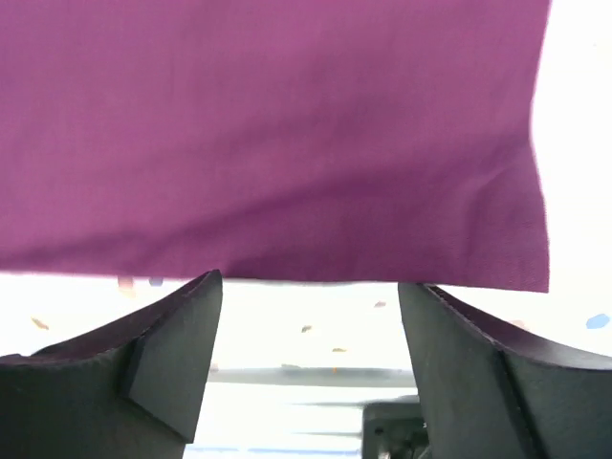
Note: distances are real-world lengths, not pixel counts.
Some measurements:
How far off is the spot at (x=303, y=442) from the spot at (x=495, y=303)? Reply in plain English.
Roughly 158 millimeters in a straight line.

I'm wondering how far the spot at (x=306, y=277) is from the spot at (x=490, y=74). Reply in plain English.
Roughly 113 millimeters.

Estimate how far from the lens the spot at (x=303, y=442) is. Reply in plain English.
About 254 millimeters from the camera.

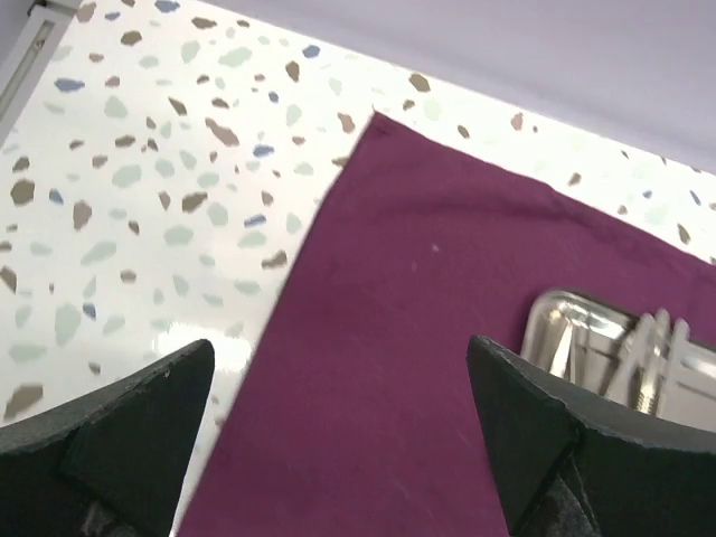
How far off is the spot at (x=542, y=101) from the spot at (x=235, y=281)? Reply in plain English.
Roughly 315 millimeters in a straight line.

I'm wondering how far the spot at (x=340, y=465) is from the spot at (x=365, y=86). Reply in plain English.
Roughly 294 millimeters.

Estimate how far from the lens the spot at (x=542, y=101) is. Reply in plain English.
About 397 millimeters from the camera.

